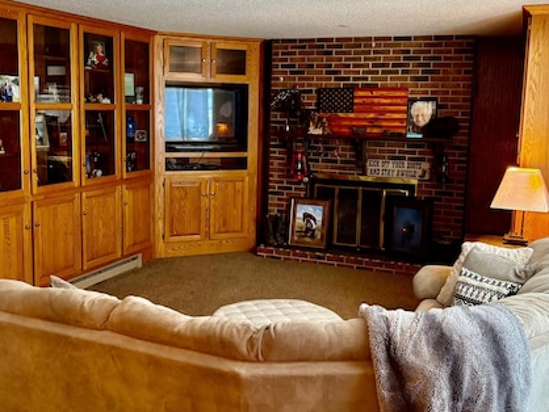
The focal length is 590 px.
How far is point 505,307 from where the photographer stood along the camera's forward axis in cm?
191

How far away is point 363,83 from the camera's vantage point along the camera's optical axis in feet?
18.7

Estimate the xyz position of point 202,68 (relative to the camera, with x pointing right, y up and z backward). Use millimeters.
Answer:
(-701, 1343, -5758)

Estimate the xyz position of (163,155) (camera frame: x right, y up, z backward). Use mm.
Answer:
(-1080, 493, -5742)

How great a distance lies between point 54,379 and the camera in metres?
2.00

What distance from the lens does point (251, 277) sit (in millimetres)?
5270

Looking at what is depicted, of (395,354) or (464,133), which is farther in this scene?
(464,133)

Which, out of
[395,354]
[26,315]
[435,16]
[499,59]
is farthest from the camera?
[499,59]

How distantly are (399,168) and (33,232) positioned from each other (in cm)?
333

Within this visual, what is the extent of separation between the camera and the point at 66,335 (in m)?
1.96

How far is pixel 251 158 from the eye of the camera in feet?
19.9

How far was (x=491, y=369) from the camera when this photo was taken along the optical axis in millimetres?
1703

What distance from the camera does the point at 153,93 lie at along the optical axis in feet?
18.4

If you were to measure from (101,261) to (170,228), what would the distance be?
2.96ft

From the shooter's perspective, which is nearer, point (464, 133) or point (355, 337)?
point (355, 337)

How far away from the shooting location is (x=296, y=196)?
6.10 metres

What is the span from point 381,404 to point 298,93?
4.55 metres

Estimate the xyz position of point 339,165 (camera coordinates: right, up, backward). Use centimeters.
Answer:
(64, 40, -590)

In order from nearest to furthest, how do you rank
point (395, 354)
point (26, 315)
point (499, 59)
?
point (395, 354) < point (26, 315) < point (499, 59)

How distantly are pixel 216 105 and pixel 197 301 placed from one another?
219 centimetres

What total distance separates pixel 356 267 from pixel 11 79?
11.0 feet

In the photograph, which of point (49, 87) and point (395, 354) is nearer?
point (395, 354)

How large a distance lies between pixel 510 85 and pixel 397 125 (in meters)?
1.06
